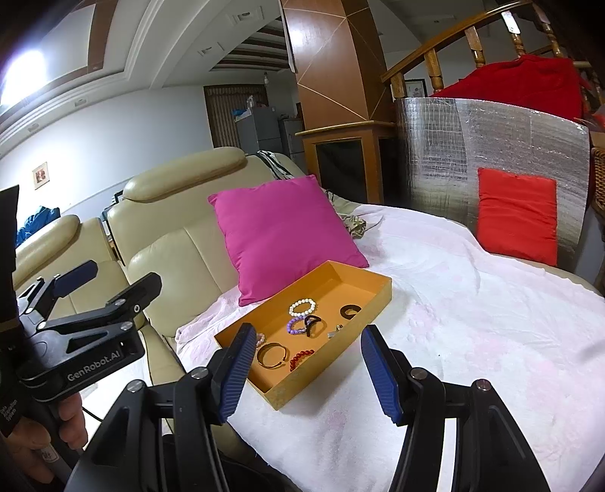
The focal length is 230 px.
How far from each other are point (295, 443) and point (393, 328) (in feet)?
0.982

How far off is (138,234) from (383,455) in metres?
0.874

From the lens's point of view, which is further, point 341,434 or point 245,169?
point 245,169

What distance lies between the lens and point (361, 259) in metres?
0.711

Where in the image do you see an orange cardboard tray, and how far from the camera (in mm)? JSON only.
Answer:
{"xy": [363, 282], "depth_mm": 578}

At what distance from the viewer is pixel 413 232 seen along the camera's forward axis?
0.723 meters

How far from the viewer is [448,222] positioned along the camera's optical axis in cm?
72.4

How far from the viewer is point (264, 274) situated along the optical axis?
1.999ft

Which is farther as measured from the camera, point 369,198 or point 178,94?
point 178,94

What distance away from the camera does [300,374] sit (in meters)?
0.357

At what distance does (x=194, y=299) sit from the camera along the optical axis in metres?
0.623

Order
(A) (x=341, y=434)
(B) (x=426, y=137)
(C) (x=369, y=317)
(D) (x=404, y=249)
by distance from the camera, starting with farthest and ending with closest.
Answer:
(B) (x=426, y=137)
(D) (x=404, y=249)
(C) (x=369, y=317)
(A) (x=341, y=434)

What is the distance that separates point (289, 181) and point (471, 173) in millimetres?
846

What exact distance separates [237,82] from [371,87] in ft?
14.479

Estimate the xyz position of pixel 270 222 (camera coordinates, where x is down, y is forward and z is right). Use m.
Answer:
(-0.122, 0.640, -0.100)

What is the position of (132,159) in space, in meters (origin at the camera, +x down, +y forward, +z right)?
(-1.750, 2.729, -2.832)

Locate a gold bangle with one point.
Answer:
[271, 355]

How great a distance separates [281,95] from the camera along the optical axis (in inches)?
172.06

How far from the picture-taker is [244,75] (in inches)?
134.82
